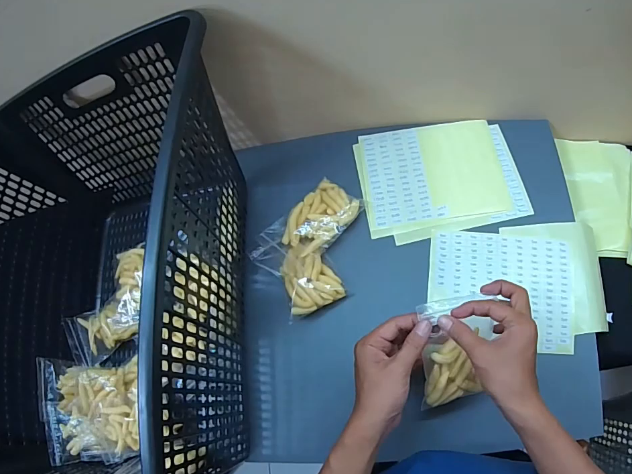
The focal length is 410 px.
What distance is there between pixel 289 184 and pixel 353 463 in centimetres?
42.8

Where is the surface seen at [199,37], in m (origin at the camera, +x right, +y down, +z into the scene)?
(-0.125, -0.207, 0.379)

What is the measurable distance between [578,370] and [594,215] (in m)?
0.268

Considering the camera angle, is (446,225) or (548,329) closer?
(548,329)

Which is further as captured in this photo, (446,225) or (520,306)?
(446,225)

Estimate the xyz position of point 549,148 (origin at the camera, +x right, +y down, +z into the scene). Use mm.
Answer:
(352, -150, 555)

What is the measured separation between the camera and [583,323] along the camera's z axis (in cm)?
46.3

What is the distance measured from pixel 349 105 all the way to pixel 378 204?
0.512ft

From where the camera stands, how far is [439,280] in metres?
0.532

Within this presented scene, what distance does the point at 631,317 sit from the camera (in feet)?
1.634

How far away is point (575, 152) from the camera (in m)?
0.605

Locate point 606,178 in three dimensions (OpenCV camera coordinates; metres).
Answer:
(0.493, -0.123, 0.581)

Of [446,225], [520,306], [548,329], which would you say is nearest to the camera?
[520,306]

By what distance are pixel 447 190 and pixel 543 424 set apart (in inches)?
14.08

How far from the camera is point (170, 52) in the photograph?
0.443m

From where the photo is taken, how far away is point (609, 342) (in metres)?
0.497

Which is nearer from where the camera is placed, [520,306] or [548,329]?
[520,306]

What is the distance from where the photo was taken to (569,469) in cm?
28.4

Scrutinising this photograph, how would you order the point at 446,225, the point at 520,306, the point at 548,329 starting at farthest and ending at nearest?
the point at 446,225 → the point at 548,329 → the point at 520,306

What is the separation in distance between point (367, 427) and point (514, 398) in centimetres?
14.8

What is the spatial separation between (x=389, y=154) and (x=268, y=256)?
236 mm

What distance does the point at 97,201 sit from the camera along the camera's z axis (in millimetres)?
681

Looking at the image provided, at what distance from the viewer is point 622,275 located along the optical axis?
1.708 ft
